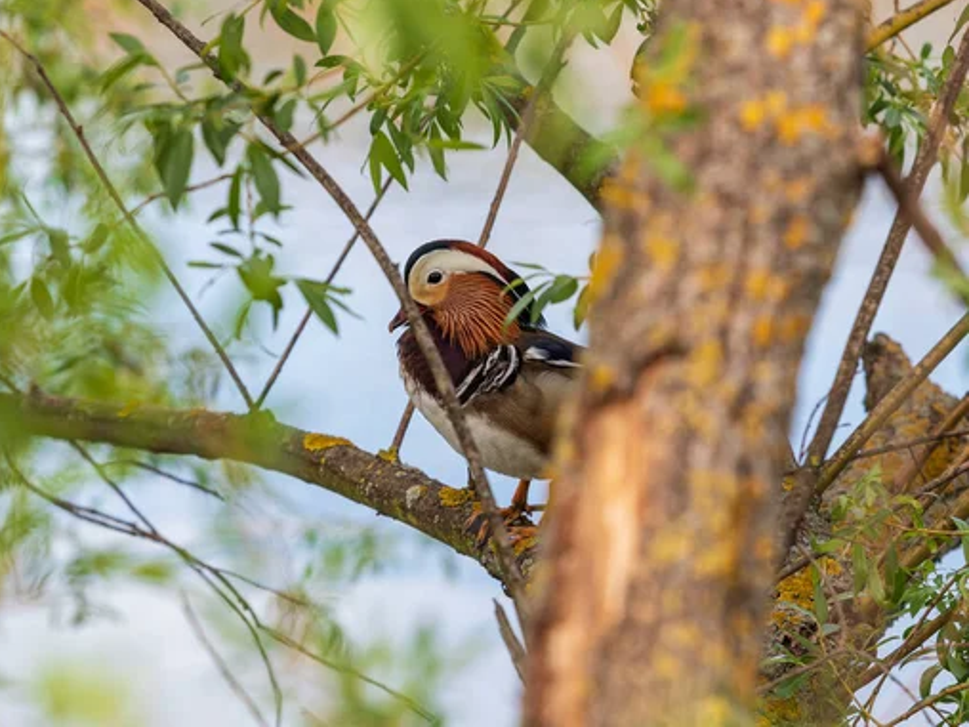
Tell me the width of the mandarin duck in the real world. Measure in m.
I'd put it at 0.16 metres.
Before the grasp: does the green leaf @ column 174, row 163 fit within a 0.053 metres grip aperture? Yes or no?
Yes.
Give me the range from the camera to the mandarin duck. Measure in m.
Depth: 2.13 metres.
Distance of the green leaf @ column 174, row 163 from the lens, in m?
The green leaf @ column 174, row 163 sits about 1.49 metres away.
